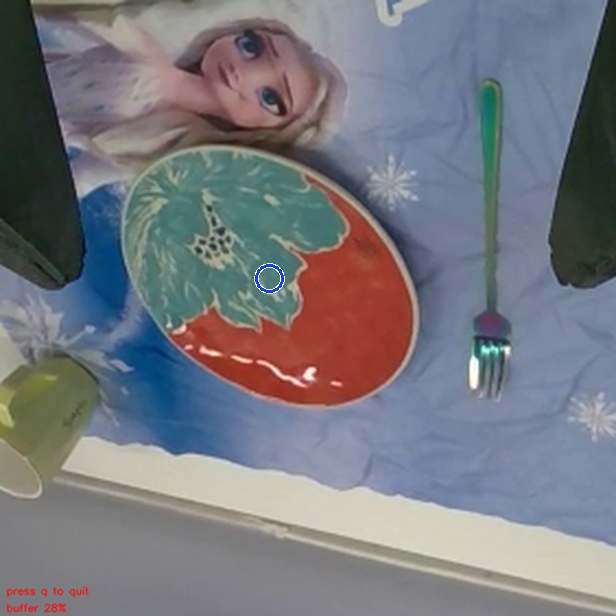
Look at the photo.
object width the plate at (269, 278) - 215 mm
